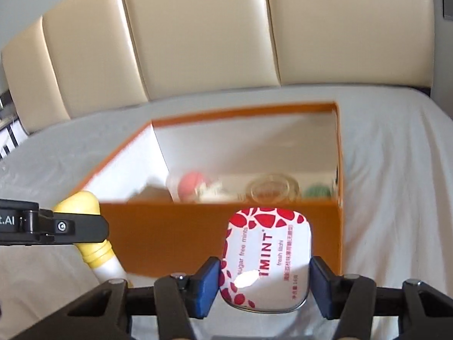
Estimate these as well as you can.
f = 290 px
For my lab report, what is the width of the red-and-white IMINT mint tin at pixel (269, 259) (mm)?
41 millimetres
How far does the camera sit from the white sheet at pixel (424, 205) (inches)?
12.9 inches
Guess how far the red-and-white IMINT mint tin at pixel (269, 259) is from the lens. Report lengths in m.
0.131 metres
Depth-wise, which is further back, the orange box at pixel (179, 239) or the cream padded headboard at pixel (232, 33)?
the cream padded headboard
